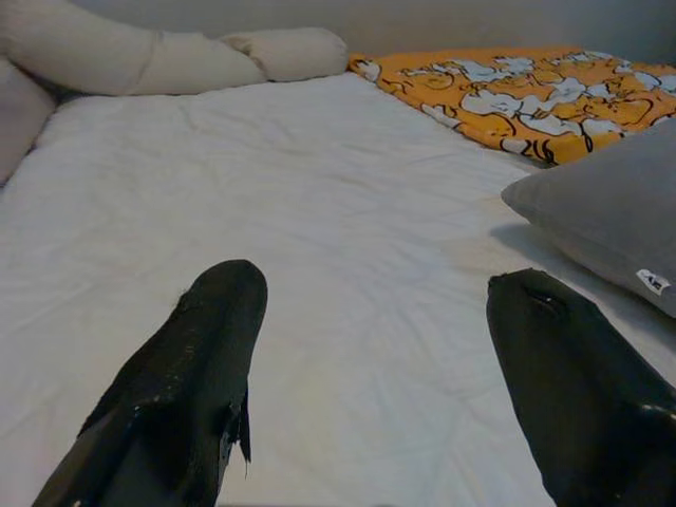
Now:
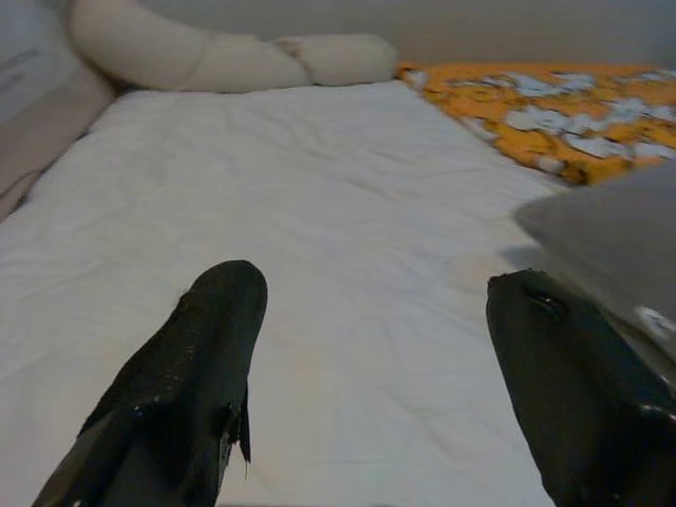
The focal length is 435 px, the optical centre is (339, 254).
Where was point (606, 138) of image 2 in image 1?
[557, 117]
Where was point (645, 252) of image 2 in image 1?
[635, 220]
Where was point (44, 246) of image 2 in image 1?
[26, 272]
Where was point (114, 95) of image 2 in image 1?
[55, 103]
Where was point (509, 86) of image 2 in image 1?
[458, 72]
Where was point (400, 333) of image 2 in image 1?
[419, 318]
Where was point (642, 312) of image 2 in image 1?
[638, 273]
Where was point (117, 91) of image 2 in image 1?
[58, 98]
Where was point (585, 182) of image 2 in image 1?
[552, 160]
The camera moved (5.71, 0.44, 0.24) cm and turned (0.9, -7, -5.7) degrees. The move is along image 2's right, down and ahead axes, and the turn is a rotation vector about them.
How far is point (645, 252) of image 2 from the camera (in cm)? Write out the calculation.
Match in image 1: (635, 220)
Lens distortion: small
With the camera's turn undone = (635, 220) rotated by (-0.9, 7, 5.7) degrees = (722, 259)
Shift in x = 722 − 645 = 77 px
Pixels from centre = 722 − 339 = 383 px
Depth = (focal length × move right − pixels from centre × move ahead) / shift = (435 × 5.71 − 383 × 0.24) / 77 = (2483.85 − 91.92) / 77 = 2391.93 / 77 = 31.1 cm
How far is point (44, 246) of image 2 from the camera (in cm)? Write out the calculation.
Match in image 1: (26, 272)
Lens distortion: small
With the camera's turn undone = (26, 272) rotated by (-0.9, 7, 5.7) degrees = (100, 251)
Shift in x = 100 − 44 = 56 px
Pixels from centre = 100 − 339 = -239 px
Depth = (focal length × move right − pixels from centre × move ahead) / shift = (435 × 5.71 − (-239) × 0.24) / 56 = (2483.85 − (-57.36)) / 56 = 2541.21 / 56 = 45.4 cm
